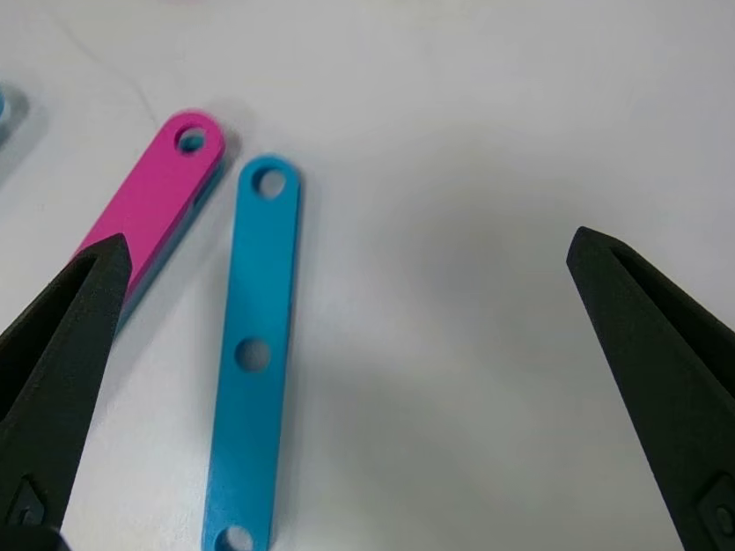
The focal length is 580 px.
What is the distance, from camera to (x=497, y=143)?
0.592 feet

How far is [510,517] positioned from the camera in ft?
0.519

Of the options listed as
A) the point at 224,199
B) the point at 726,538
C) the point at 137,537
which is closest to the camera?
the point at 726,538

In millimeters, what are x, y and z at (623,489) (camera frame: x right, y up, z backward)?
(68, -58, -161)

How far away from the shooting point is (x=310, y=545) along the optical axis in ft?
0.504

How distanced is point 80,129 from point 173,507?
0.394 ft

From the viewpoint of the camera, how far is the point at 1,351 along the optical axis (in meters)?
0.083

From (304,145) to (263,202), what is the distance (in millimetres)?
25

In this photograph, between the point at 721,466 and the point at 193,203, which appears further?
the point at 193,203

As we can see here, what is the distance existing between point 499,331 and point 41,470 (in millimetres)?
124

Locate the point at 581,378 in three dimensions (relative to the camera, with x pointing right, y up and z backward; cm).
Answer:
(5.9, -2.9, -16.7)

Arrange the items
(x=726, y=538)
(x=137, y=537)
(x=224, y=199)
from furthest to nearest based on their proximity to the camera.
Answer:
(x=224, y=199)
(x=137, y=537)
(x=726, y=538)

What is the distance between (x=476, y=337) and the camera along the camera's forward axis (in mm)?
168

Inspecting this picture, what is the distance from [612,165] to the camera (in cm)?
18.1

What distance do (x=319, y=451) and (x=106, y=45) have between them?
0.147 m

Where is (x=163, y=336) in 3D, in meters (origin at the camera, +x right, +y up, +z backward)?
(-0.060, -0.018, -0.164)

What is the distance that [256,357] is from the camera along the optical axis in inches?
6.31

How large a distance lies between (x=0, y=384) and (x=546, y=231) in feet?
0.480

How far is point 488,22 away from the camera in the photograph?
189 mm

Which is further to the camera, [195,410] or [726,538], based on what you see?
[195,410]

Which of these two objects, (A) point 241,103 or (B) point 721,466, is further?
(A) point 241,103

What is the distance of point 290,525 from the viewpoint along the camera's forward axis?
0.154 metres

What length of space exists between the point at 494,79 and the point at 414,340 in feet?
0.282
